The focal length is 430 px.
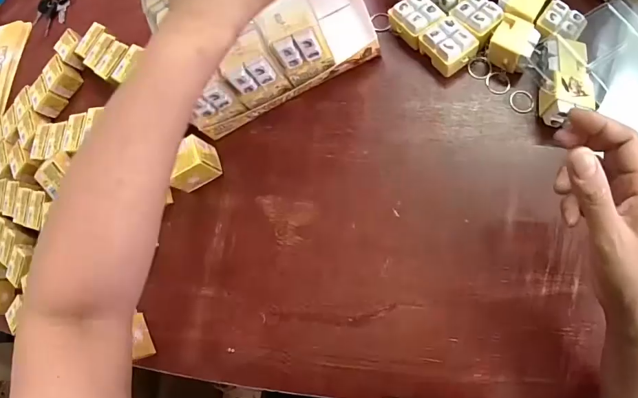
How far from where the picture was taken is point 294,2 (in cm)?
36.8

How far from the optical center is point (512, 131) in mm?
385

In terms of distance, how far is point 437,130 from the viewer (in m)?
0.403

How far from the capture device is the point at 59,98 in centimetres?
51.7

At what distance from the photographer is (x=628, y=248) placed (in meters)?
0.204

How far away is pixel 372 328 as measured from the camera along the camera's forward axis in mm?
382

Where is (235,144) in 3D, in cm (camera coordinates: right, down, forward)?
(-9.1, -6.0, 45.4)

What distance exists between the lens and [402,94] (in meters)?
0.420

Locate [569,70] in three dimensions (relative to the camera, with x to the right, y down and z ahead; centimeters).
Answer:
(23.0, -13.2, 33.8)

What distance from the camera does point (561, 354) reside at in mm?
330

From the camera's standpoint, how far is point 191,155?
0.404 meters

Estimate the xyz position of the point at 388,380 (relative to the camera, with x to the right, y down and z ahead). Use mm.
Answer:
(64, 171, 370)
